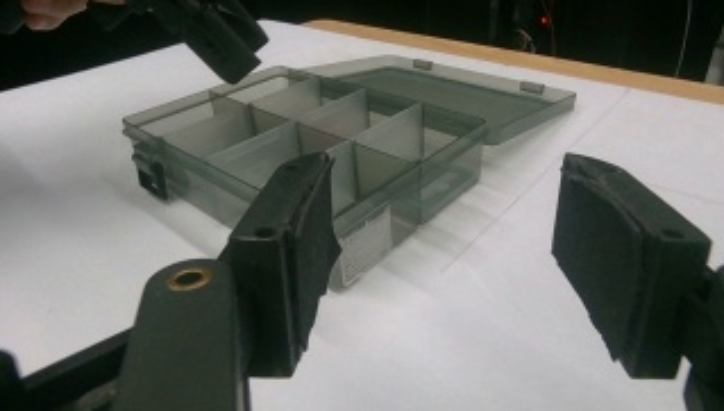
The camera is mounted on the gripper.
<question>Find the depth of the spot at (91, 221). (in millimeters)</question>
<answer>The spot at (91, 221) sits about 306 millimetres away.</answer>
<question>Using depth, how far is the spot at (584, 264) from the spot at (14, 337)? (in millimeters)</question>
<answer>Roughly 244 millimetres in a straight line.</answer>
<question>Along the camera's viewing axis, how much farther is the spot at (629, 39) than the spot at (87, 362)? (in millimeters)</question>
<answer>Roughly 1432 millimetres.</answer>
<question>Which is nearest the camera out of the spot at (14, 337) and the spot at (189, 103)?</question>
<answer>Looks like the spot at (14, 337).</answer>
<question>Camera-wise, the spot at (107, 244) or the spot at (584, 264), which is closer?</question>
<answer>The spot at (584, 264) sits closer.</answer>
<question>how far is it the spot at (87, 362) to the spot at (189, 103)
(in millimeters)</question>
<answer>They're about 310 millimetres apart.</answer>
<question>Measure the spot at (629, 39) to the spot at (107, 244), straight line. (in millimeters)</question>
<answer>About 1674 millimetres.</answer>
